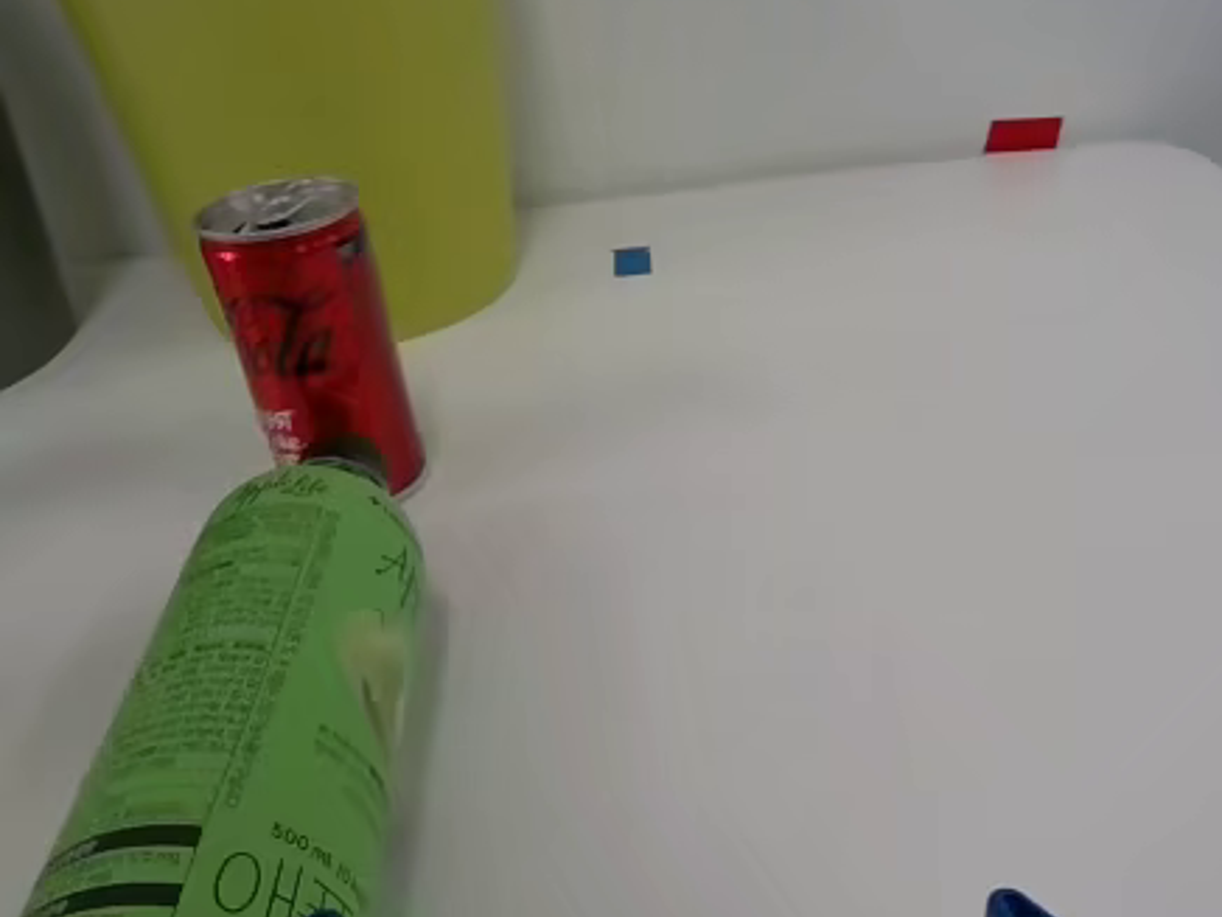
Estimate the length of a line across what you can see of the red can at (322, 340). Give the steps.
Physical size ≈ 4.8 cm
Endpoints: (243, 361), (387, 324)
Apparent size = √((387 − 243)² + (361 − 324)²) = 149 px
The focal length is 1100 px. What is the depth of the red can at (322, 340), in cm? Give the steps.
Depth = focal length × physical size ÷ apparent size = 1100 × 4.8 ÷ 149 = 35.4 cm
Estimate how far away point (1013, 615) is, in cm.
32.3
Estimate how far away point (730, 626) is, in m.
0.33
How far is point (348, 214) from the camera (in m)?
0.34
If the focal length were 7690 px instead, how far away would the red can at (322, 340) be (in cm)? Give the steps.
Depth = focal length × physical size ÷ apparent size = 7690 × 4.8 ÷ 149 = 247.7 cm
